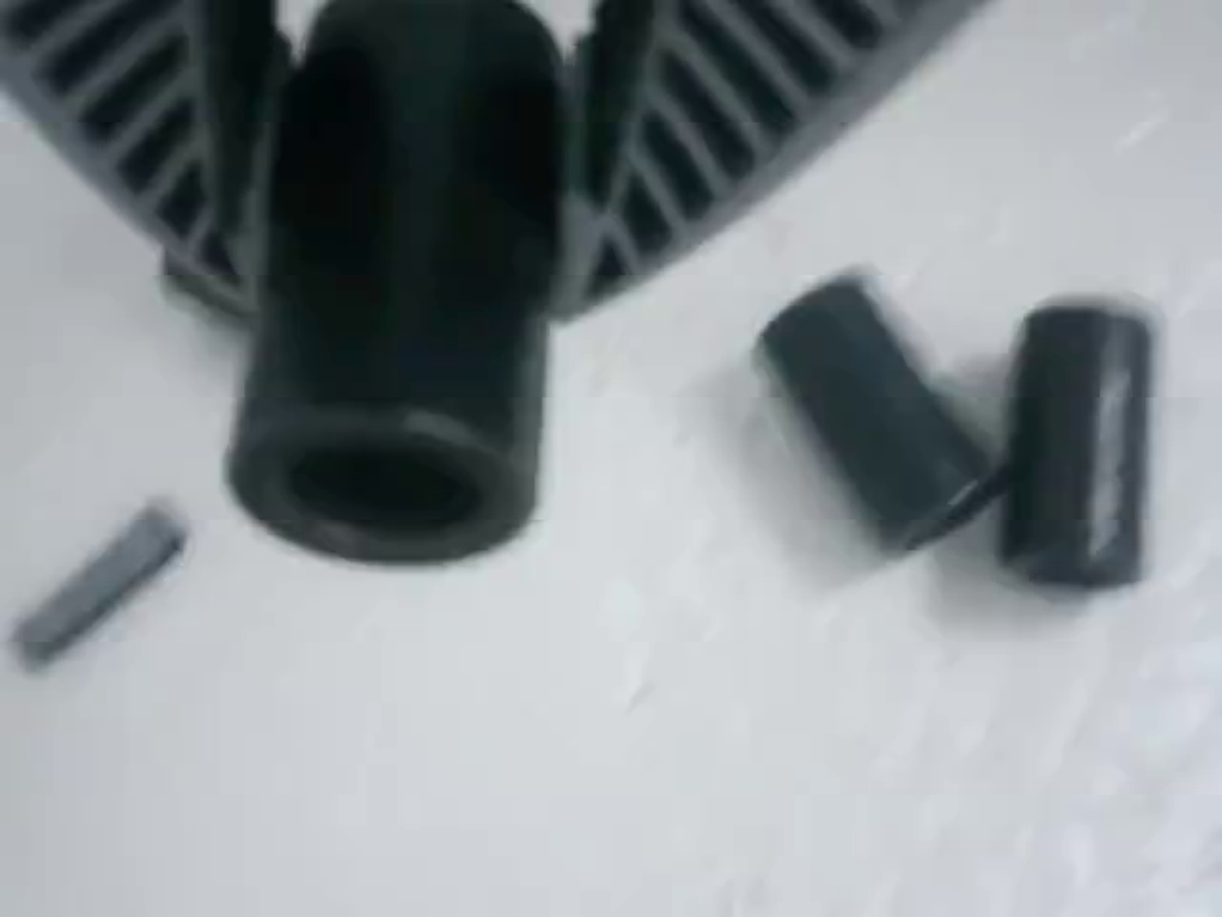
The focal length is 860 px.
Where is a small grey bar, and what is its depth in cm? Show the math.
Pixel: (98, 583)
Endpoints: (80, 566), (116, 606)
Size in the image = √((116 - 80)² + (606 - 566)²) = 54 px
True size ≈ 1.3 cm
Distance = focal length × true size / size in the image = 860 × 1.3 / 54 = 20.7 cm
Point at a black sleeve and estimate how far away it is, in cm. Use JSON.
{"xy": [392, 411], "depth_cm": 6.2}
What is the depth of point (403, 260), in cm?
6.6
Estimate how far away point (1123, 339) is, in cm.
21.0
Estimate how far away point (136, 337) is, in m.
0.210
